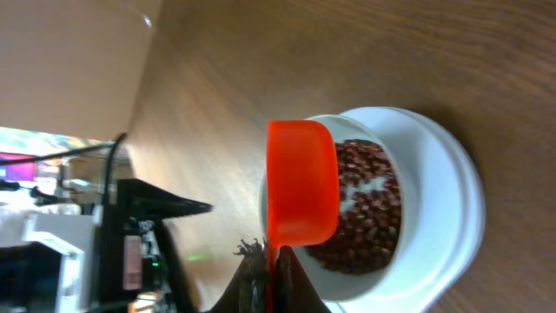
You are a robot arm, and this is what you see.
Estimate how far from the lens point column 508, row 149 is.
18.2 cm.
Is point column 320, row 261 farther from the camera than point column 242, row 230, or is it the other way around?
Point column 242, row 230.
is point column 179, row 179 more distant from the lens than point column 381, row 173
Yes.
